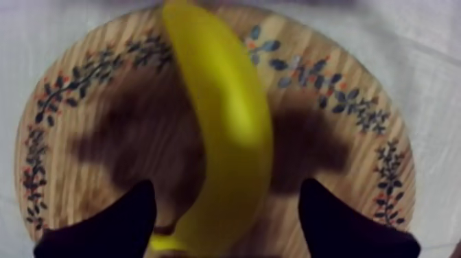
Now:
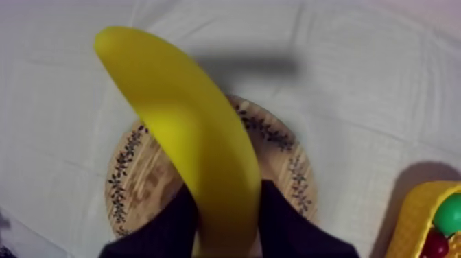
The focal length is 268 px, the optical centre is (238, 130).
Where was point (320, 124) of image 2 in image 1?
[426, 67]
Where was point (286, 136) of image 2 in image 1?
[374, 99]
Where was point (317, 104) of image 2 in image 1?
[420, 25]
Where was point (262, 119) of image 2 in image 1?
[320, 62]
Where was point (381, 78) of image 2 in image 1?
out of view
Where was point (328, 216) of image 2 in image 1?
[417, 226]
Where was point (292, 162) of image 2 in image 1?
[382, 156]
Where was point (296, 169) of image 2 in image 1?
[387, 168]
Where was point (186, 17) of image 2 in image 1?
out of view
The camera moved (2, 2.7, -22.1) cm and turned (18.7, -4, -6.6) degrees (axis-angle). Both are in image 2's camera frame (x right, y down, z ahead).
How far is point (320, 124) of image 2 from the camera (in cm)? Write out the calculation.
In image 1: (426, 67)
Lens distortion: too large to triangulate
Depth ≈ 35.3 cm
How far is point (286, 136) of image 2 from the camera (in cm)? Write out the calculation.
In image 1: (374, 99)
Lens distortion: too large to triangulate
Depth ≈ 34.4 cm
